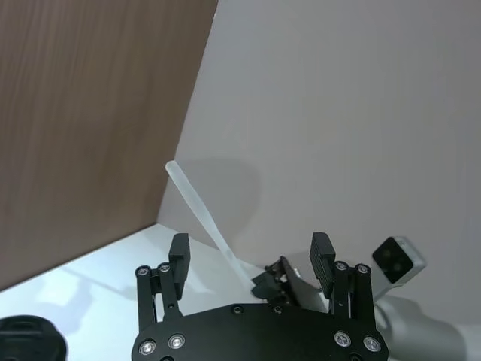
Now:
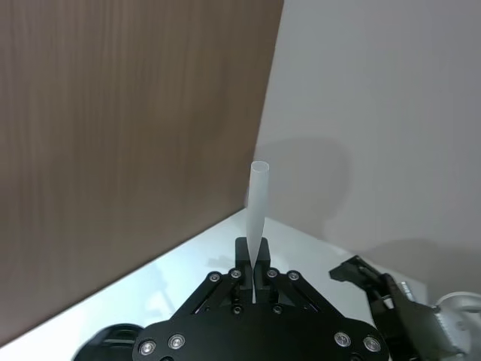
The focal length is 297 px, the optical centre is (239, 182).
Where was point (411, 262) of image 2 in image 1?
[306, 273]
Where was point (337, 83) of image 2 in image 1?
[252, 113]
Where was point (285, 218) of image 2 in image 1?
[198, 234]
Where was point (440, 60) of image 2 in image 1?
[329, 105]
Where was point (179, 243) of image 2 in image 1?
[86, 251]
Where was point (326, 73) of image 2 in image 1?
[243, 103]
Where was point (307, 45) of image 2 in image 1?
[228, 77]
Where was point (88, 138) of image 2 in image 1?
out of view
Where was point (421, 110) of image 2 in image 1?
[316, 143]
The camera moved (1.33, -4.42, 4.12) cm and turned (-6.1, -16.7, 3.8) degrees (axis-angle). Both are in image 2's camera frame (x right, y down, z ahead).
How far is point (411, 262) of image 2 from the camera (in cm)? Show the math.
Same point in image 1: (306, 273)
Lens distortion: small
With the camera's turn undone = (306, 273) rotated by (6.1, 16.7, -3.8) degrees = (409, 240)
Parallax in y = 240 − 262 = -22 px
Pixels from centre = 240 − 182 = 58 px
Depth = (focal length × move down − pixels from centre × move ahead) / parallax = (297 × (-4.42) − 58 × 4.12) / (-22) = (-1312.74 − 238.96) / (-22) = -1551.7 / (-22) = 70.5 cm
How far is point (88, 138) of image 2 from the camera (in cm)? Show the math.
Same point in image 1: out of view, so can't triangulate
Estimated depth ≈ 38.4 cm
